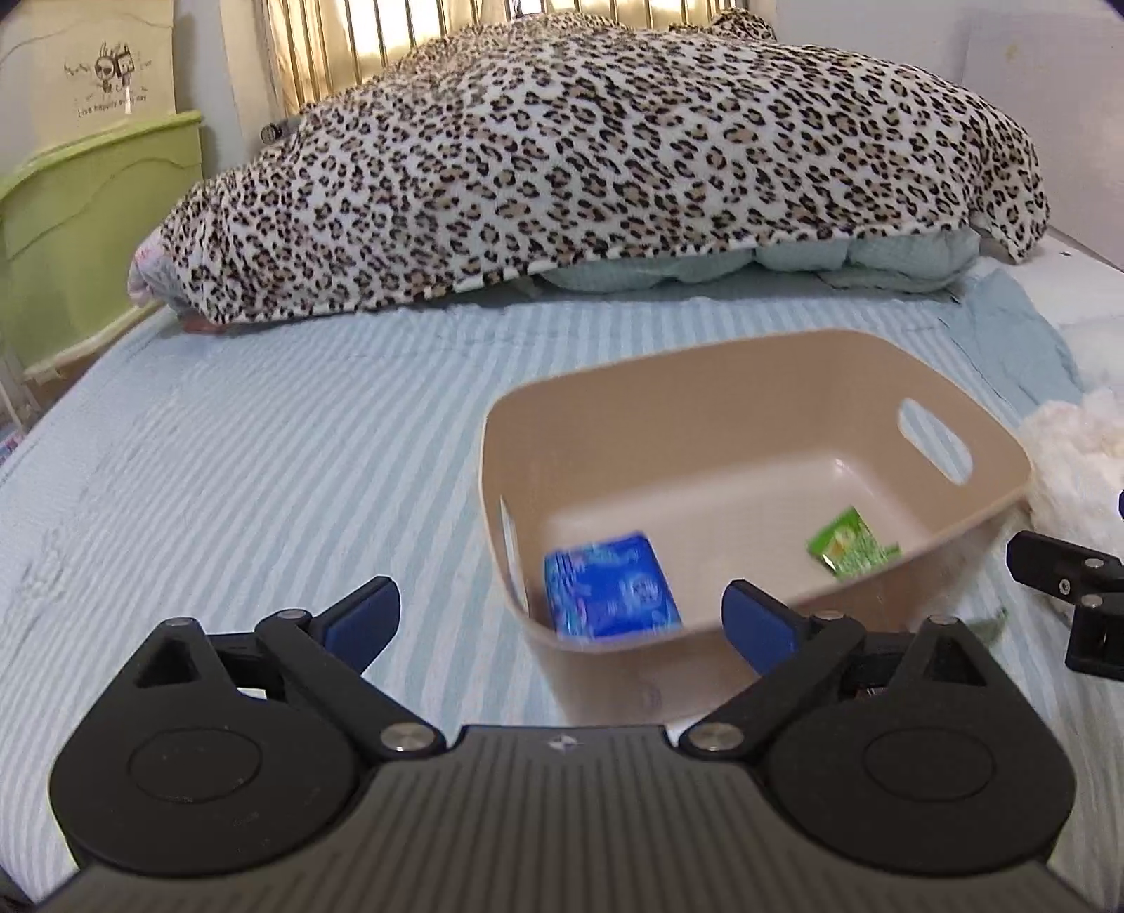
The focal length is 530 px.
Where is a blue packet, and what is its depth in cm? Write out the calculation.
Pixel: (610, 595)
Opposite edges: (548, 606), (665, 579)
Size in pixels = sqrt((665 - 548)**2 + (606 - 579)**2) = 120 px
True size ~ 7.0 cm
Depth = focal length * true size / size in pixels = 530 * 7.0 / 120 = 30.9 cm
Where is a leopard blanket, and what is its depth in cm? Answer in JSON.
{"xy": [598, 176], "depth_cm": 57.1}
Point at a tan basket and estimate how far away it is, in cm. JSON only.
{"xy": [745, 366], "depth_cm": 35.5}
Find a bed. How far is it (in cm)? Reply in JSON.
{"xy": [246, 457], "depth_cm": 46.8}
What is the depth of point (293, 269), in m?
0.679
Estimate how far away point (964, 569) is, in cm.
21.9
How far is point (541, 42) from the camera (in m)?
0.617
